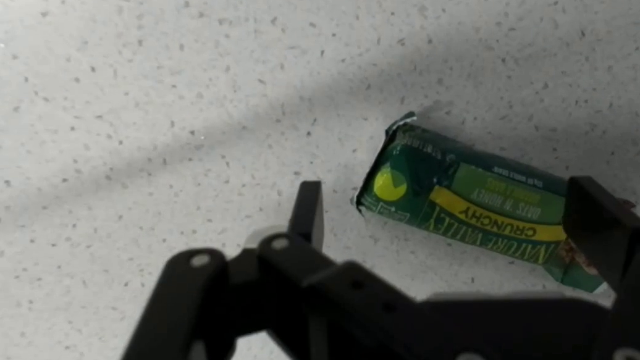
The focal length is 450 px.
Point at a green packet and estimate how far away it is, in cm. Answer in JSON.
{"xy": [466, 200], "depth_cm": 19.0}
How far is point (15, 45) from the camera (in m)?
0.185
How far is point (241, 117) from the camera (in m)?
0.199
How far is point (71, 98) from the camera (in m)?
0.193
